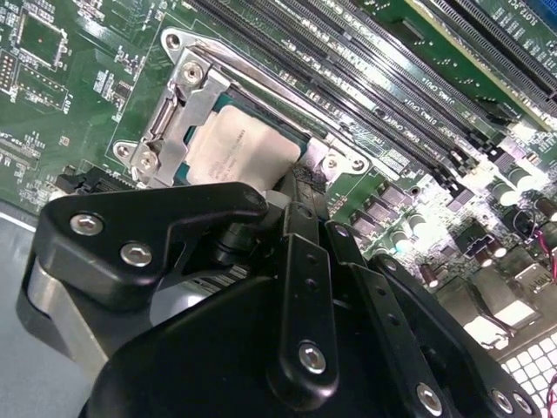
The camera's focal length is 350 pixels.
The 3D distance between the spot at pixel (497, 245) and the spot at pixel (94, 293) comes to 17.8 cm.
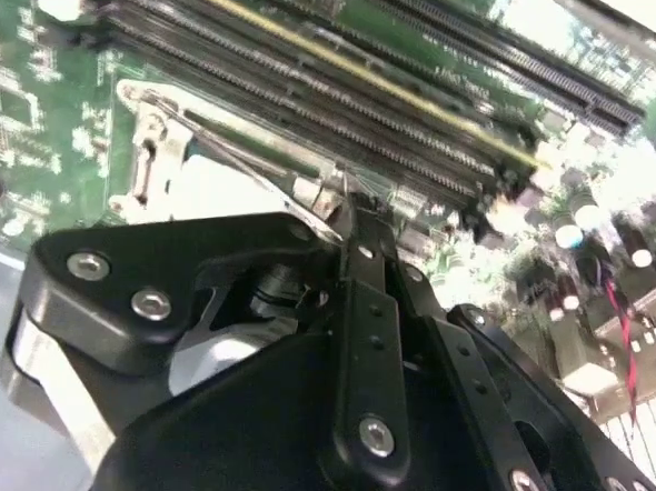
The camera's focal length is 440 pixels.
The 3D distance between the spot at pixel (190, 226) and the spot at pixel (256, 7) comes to 7.4 cm.
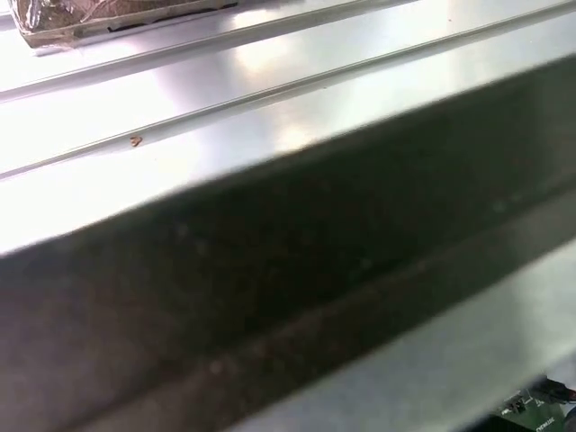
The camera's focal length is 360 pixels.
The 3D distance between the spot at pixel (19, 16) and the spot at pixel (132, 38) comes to 5.1 cm.
